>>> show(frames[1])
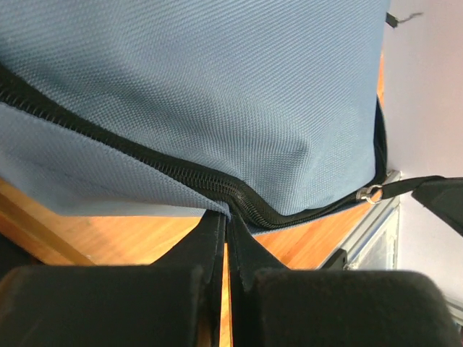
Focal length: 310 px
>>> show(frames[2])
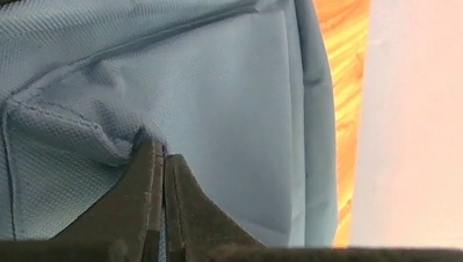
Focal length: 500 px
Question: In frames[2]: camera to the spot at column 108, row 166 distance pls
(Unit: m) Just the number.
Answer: 0.170

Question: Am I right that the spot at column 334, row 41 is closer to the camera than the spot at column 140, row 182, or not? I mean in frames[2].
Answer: No.

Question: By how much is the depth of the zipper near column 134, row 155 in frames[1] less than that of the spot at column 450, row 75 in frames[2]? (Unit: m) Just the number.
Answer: 0.492

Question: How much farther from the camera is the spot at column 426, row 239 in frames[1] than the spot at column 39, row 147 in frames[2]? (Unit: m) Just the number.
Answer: 0.467

